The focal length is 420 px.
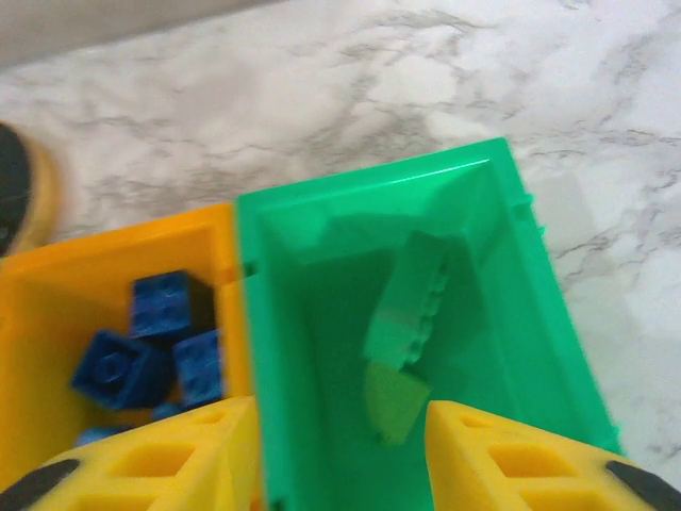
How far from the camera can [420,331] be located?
0.599ft

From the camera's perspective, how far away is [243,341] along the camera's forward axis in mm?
165

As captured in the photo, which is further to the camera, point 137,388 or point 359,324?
point 359,324

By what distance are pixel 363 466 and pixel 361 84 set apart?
0.239 metres

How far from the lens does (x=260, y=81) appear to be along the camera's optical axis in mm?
303

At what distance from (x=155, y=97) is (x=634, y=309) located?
344mm

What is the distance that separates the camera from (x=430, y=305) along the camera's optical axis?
193 mm

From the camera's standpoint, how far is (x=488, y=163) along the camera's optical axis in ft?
0.566

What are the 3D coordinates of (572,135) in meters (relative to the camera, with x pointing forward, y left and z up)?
(0.252, -0.141, 0.075)

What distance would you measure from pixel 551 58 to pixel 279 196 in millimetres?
214

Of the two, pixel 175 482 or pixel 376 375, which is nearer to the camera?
pixel 175 482

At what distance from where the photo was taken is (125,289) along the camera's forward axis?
0.226 m

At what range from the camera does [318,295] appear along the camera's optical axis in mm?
246

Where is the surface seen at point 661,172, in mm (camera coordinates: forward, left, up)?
(237, -183, 49)

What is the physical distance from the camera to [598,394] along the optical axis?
0.461 feet

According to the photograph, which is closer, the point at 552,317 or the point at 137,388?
the point at 552,317

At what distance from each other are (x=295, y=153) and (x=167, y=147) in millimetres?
96

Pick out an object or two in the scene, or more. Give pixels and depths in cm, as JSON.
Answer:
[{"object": "green lego", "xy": [410, 293], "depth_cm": 18.9}]
